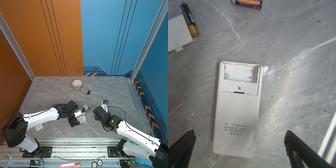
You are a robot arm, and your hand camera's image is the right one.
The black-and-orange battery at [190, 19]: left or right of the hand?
left
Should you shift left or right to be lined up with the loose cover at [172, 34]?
left
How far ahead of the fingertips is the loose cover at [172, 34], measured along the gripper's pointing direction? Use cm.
approx. 9.2 centimetres
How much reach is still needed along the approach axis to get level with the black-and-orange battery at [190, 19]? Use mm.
approx. 96 millimetres
